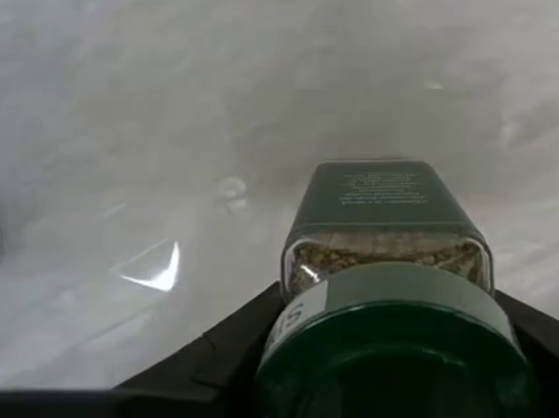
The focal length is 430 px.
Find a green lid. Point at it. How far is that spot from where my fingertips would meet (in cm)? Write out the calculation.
Where the fingertips would meet: at (381, 300), depth ~ 11.0 cm
Green lid: at (395, 378), depth ~ 6.4 cm
Ahead = object depth - fingertip depth = 6.4 - 11.0 = -4.6 cm
Right of the fingertips ~ -0.2 cm
Down from the fingertips ~ 0.4 cm
Distance = sqrt(ahead**2 + right**2 + down**2) = sqrt((-4.6)**2 + (-0.2)**2 + 0.4**2) = 4.6 cm
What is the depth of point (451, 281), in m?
0.070
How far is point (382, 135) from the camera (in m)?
0.158
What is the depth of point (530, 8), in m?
0.140
